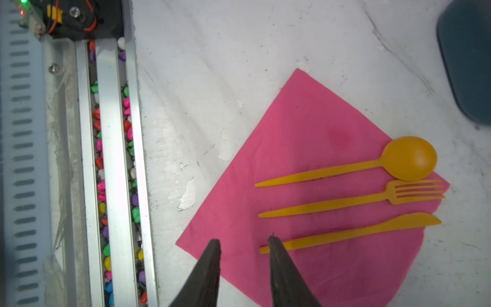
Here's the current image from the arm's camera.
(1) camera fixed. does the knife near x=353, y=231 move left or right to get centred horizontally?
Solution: left
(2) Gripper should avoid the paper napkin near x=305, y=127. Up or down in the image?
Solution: down
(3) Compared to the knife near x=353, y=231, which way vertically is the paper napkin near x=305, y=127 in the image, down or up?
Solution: up
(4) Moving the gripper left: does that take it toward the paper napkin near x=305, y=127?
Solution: no
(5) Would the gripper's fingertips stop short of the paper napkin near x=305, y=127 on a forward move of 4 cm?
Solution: yes
